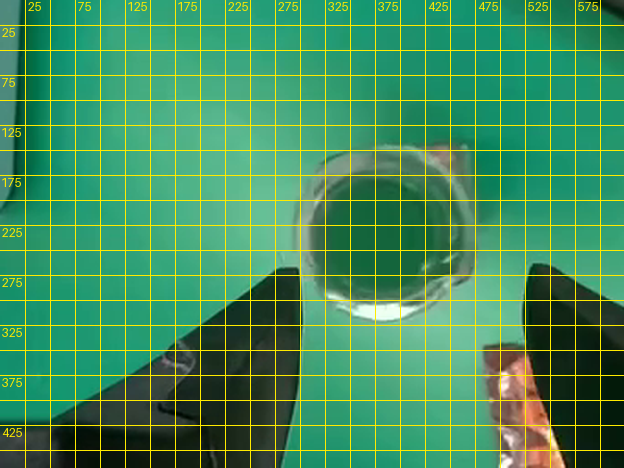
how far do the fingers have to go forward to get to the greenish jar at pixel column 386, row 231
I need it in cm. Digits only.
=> 3.9
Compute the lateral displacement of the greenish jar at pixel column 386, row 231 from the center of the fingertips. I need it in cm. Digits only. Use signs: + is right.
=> -0.6
